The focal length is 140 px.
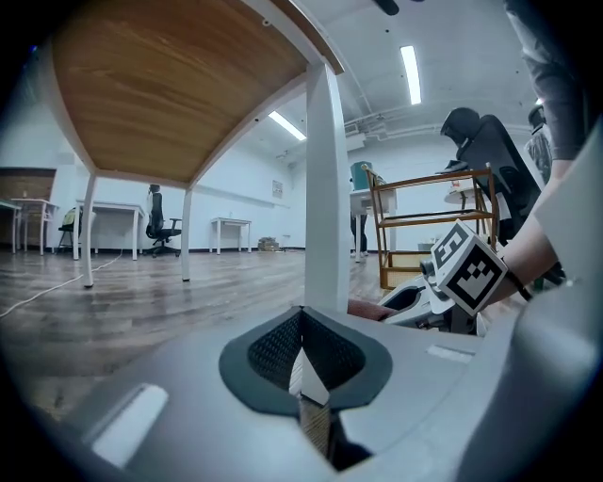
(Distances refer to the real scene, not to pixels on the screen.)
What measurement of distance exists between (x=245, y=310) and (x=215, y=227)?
10.011ft

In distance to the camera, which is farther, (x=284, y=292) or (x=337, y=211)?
(x=284, y=292)

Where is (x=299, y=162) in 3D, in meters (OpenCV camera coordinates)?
(-0.020, -2.695, 4.710)

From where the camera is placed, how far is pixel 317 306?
0.183 m

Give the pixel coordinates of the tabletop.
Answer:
(179,85)

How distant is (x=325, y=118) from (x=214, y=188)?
348.5 cm

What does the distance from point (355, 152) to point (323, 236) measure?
14.509ft

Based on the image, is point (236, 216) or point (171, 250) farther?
point (236, 216)

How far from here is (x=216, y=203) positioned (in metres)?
3.002

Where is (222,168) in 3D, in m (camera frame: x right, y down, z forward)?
(-1.846, -1.662, 2.983)

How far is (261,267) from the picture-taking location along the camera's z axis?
4.858ft

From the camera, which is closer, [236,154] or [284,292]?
[284,292]

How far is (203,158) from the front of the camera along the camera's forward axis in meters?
0.596

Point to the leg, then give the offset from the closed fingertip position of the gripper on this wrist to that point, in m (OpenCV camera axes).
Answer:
[324, 187], offset (0.025, -0.121, 0.073)

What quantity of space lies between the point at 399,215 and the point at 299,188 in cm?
316.0

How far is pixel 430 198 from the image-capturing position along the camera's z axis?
2492 millimetres

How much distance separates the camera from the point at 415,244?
106.68 inches

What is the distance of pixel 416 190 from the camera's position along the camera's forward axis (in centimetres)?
266.4

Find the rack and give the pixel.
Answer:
(432,226)

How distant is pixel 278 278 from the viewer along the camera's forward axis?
109.9cm
